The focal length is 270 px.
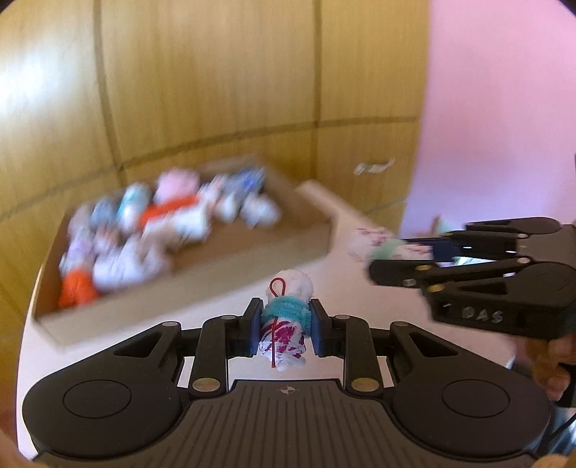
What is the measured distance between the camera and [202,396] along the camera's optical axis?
5.4cm

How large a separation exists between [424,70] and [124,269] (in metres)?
0.699

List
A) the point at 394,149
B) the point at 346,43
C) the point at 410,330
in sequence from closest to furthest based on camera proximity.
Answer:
the point at 410,330 < the point at 346,43 < the point at 394,149

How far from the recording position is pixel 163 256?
0.760ft

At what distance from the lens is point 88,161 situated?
11.15 inches

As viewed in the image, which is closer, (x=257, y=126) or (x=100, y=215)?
(x=100, y=215)

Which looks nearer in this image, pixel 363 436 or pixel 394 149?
pixel 363 436

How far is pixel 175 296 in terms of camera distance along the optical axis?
0.211m

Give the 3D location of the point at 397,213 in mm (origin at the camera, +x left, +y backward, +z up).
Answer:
(-307, -743, 79)

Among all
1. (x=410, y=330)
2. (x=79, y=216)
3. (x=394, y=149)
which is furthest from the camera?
(x=394, y=149)

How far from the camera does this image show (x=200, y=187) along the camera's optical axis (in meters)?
0.349

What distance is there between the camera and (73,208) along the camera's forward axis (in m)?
0.296

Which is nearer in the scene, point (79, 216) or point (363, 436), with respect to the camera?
point (363, 436)

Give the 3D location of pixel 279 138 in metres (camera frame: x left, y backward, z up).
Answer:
(0.022, -0.428, 0.172)

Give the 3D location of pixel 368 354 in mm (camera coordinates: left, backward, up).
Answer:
(-23, -73, -34)

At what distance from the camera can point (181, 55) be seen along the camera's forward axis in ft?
0.901

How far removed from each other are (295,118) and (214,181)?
0.175 m

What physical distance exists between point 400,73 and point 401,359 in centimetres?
59.1

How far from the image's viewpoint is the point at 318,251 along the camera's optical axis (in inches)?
10.86

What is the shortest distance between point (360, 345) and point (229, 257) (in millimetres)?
161

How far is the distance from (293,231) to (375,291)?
12.3cm

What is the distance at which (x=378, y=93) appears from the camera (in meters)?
0.471

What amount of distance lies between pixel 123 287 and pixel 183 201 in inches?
5.59
